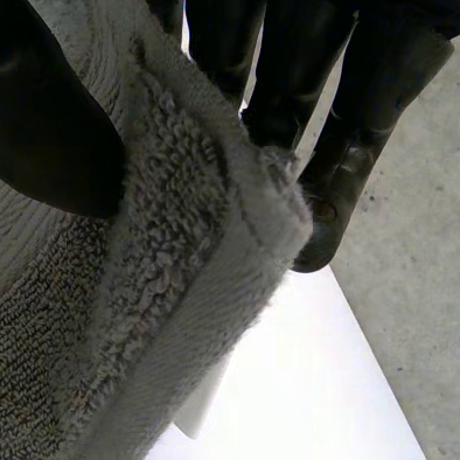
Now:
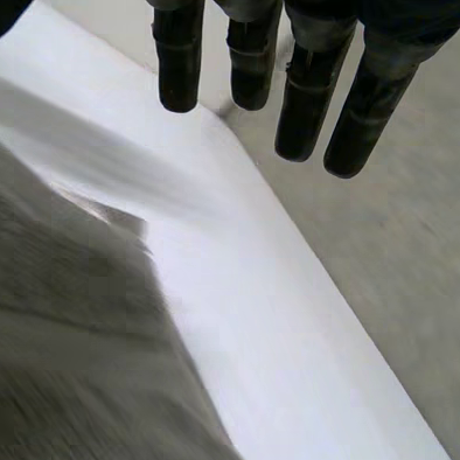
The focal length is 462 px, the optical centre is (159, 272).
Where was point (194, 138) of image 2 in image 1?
out of view
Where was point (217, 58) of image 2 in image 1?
out of view
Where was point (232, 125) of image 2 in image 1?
out of view
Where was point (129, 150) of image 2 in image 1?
out of view
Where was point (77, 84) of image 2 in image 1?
out of view
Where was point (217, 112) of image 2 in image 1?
out of view
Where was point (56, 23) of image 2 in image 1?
out of view
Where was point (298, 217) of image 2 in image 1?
out of view
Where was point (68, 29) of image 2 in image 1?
out of view
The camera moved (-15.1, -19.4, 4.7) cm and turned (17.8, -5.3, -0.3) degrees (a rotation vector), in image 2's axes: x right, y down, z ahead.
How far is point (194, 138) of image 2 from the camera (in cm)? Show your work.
Match in image 1: out of view, so can't triangulate
Estimated depth ≈ 66.0 cm
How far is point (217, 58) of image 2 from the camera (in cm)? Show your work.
Match in image 1: out of view, so can't triangulate
Estimated depth ≈ 77.4 cm
